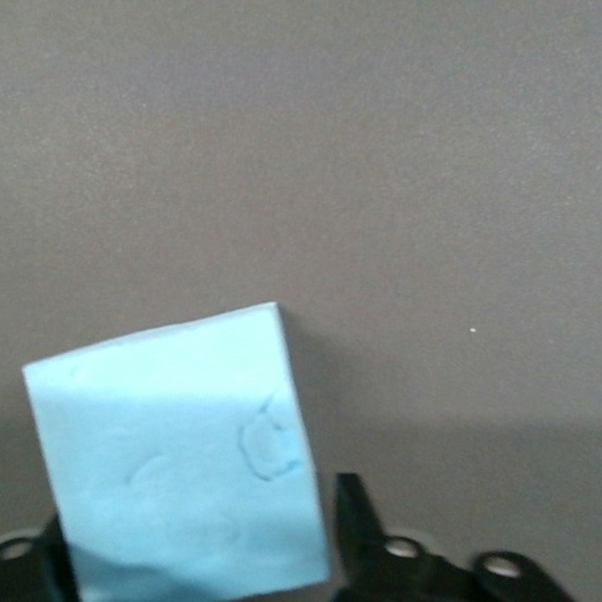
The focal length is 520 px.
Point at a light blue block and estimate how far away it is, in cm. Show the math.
Pixel: (170, 427)
Endpoints: (56, 497), (306, 440)
Apparent size = sqrt((306 - 56)^2 + (497 - 440)^2) = 256 px
Actual size ≈ 6.0 cm
Depth = focal length * actual size / apparent size = 520 * 6.0 / 256 = 12.2 cm
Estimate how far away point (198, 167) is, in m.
0.164
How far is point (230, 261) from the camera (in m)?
0.166
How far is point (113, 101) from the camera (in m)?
0.164
